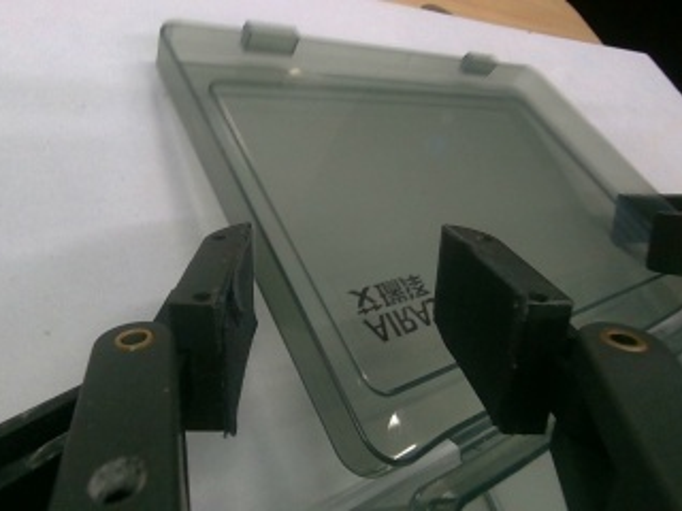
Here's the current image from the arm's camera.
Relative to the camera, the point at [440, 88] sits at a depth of 9 in.
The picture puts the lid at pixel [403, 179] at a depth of 7 in.
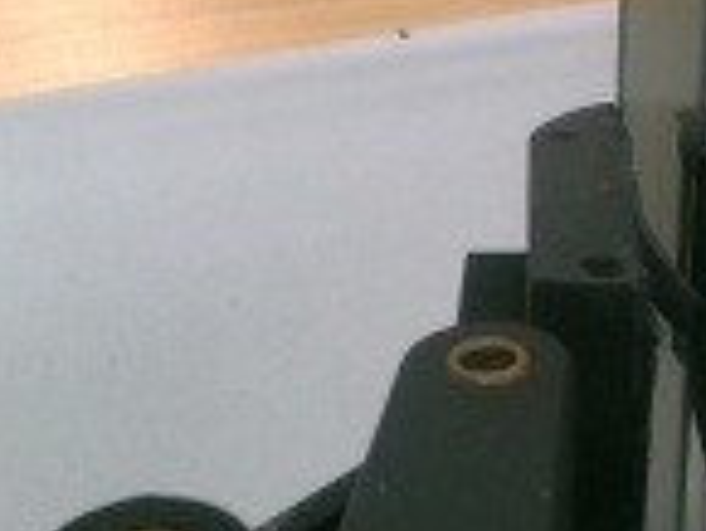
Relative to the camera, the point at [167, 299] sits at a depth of 8 in.
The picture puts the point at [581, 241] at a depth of 3 in.
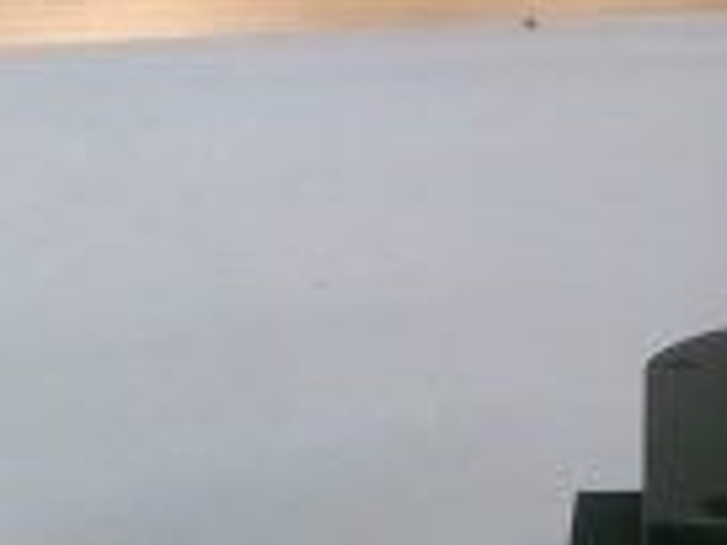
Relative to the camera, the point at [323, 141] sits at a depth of 9 in.
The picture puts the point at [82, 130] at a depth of 9 in.
